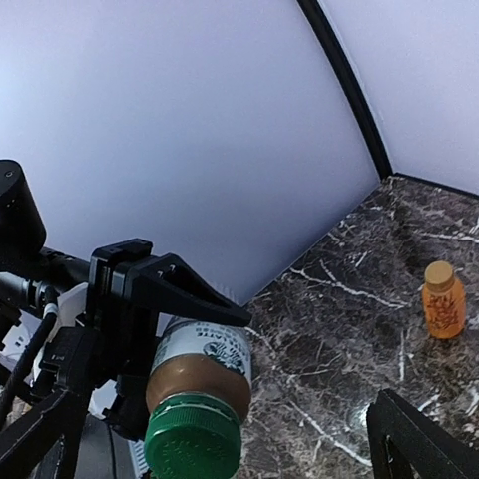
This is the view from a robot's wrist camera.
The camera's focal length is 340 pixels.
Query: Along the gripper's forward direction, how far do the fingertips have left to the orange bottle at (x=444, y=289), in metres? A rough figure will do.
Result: 0.24 metres
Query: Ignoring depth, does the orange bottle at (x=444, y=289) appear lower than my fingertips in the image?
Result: no
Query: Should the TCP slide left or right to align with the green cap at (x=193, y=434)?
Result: left
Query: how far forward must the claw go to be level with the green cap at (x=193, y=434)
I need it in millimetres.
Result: 10 millimetres
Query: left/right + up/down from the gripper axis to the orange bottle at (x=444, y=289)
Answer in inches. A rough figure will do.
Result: 11 inches right and 5 inches down
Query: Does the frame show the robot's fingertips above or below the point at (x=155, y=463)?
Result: above
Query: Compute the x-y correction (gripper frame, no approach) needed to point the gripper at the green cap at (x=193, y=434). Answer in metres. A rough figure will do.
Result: 0.01 metres left and 0.03 metres down
